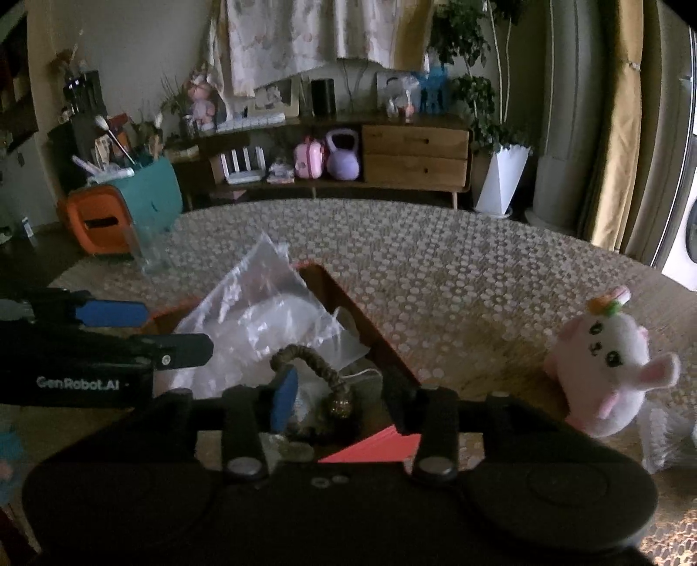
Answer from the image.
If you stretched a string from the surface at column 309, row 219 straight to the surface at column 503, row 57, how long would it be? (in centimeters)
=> 143.9 centimeters
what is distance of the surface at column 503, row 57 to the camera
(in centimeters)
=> 110.4 centimeters
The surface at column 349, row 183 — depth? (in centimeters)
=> 155.9 centimeters
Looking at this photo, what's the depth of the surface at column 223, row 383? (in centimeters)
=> 20.9 centimeters
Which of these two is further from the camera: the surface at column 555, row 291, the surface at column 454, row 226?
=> the surface at column 454, row 226
